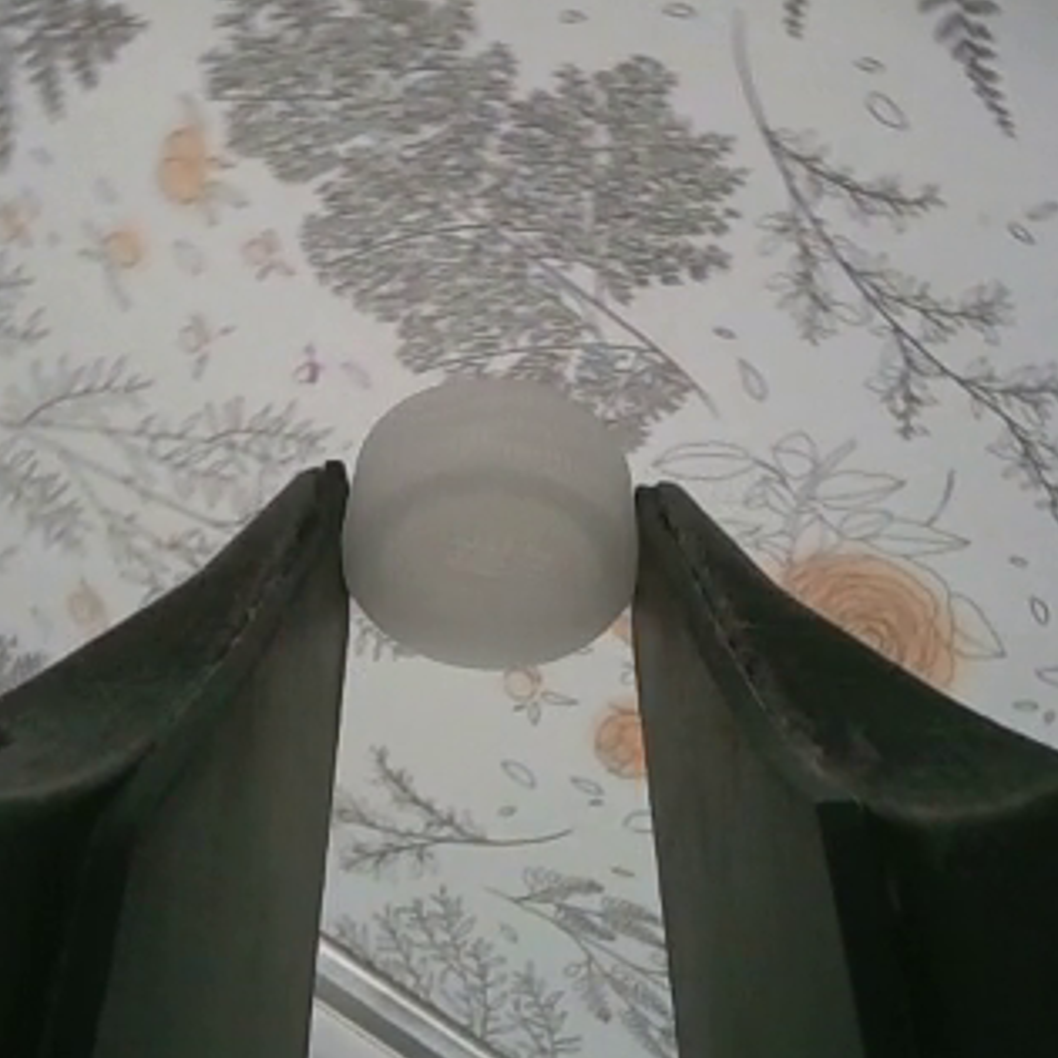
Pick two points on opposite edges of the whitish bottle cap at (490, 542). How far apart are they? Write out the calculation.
True size ≈ 3.1 cm
Endpoints: (490, 381), (490, 670)
Size in pixels = 670 − 381 = 289 px
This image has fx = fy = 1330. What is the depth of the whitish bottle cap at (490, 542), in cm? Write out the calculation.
Distance = focal length × true size / size in pixels = 1330 × 3.1 / 289 = 14.3 cm
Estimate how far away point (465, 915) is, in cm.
32.5
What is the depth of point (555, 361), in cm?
28.2
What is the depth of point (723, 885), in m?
0.085
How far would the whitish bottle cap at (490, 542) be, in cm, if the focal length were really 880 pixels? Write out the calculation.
Distance = focal length × true size / size in pixels = 880 × 3.1 / 289 = 9.4 cm
